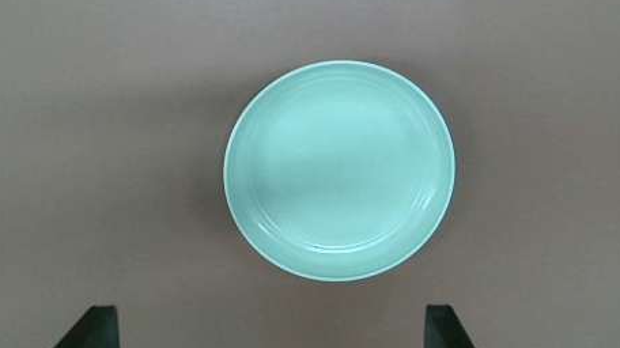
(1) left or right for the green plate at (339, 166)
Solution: Right.
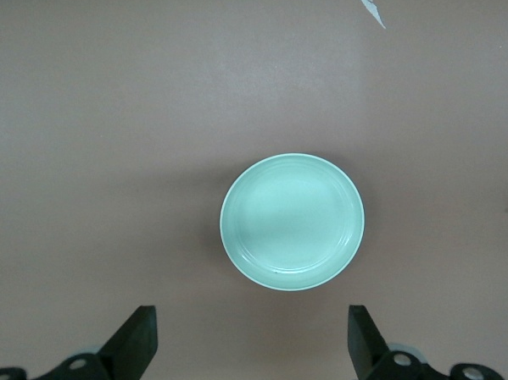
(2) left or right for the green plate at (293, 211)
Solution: Right.
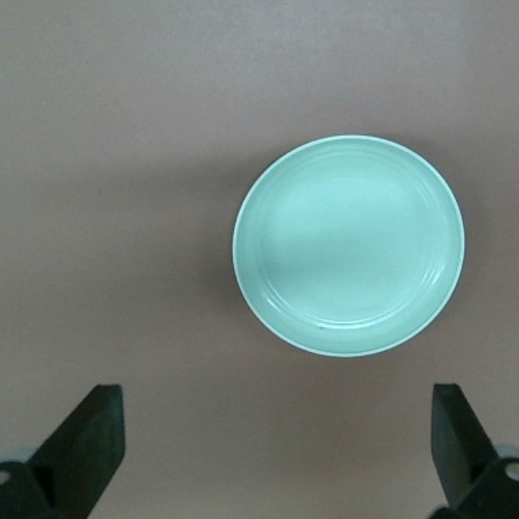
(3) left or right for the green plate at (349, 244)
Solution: Right.
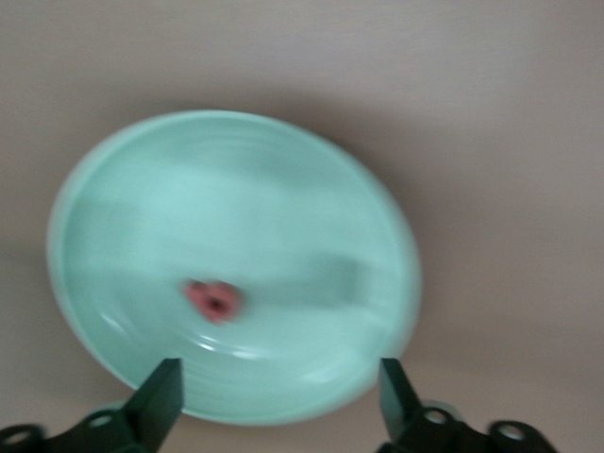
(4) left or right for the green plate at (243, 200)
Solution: Left.
